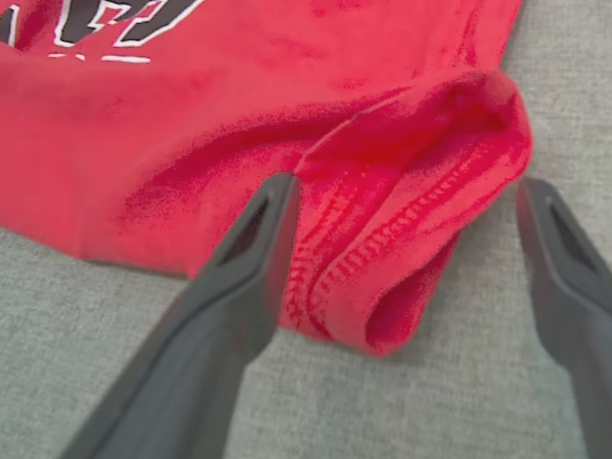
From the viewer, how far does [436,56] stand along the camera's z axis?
164 millimetres

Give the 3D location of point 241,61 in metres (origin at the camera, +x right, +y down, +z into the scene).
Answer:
(-0.023, -0.060, 0.200)

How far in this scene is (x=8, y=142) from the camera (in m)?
0.232

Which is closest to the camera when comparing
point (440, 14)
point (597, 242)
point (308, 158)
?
point (597, 242)

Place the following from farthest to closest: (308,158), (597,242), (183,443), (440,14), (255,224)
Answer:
1. (440,14)
2. (308,158)
3. (597,242)
4. (255,224)
5. (183,443)

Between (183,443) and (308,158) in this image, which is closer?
(183,443)

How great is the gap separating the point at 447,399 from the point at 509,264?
0.108ft

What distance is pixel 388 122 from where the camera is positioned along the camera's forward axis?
0.130 metres

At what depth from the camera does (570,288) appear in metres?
0.076

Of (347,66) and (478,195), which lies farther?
(347,66)

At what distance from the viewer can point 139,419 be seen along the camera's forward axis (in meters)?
0.069

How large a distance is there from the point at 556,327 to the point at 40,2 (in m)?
0.289

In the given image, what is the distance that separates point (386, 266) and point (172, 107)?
0.354 ft

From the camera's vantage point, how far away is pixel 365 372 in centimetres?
13.0

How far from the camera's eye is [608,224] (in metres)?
0.120

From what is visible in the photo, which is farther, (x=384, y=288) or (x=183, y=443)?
(x=384, y=288)

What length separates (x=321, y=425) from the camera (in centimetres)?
12.9

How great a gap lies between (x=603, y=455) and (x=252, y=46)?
17.5cm

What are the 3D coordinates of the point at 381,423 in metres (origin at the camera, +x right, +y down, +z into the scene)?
(0.016, 0.041, 0.123)

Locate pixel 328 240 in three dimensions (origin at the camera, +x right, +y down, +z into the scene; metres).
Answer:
(0.005, 0.002, 0.136)

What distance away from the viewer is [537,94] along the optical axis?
145 mm

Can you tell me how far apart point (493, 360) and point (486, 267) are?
2.1 cm

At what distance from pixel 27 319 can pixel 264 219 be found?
0.120m
